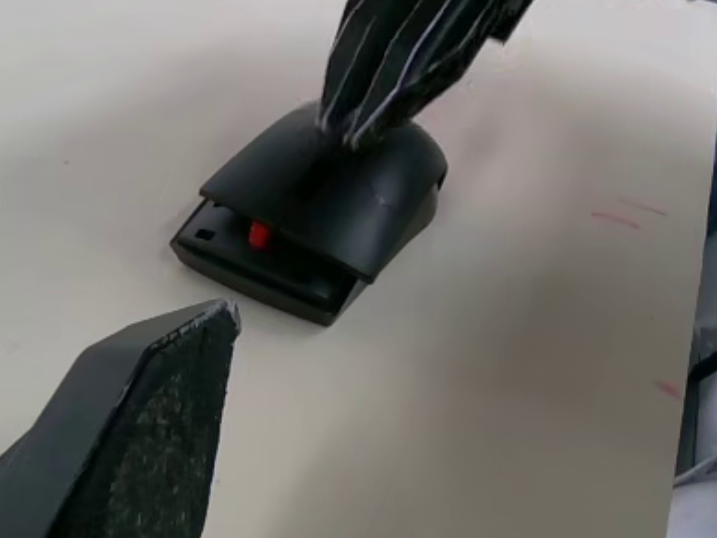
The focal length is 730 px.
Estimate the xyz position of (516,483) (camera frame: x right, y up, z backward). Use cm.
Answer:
(3.9, -5.3, -17.7)

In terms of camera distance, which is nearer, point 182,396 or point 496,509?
point 182,396

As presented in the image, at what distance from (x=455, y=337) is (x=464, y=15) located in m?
0.09

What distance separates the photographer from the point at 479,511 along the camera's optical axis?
16.8 centimetres

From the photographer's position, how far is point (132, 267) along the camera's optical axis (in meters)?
0.22

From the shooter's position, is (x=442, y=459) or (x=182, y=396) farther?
(x=442, y=459)

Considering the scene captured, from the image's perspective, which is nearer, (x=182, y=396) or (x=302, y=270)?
(x=182, y=396)

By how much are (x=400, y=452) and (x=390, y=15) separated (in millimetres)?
118

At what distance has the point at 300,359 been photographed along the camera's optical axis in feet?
0.66

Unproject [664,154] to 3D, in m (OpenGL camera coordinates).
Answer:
(0.157, 0.059, -0.359)

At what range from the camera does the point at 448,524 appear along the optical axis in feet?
0.54

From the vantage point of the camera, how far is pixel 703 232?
11.83 inches

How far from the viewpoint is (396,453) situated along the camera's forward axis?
0.585ft

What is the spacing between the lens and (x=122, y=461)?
0.07 m

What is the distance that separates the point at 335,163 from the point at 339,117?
3.2cm

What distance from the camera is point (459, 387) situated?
0.659 feet

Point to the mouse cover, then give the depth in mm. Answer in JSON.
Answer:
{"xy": [350, 193], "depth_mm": 223}

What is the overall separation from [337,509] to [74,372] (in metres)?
0.10
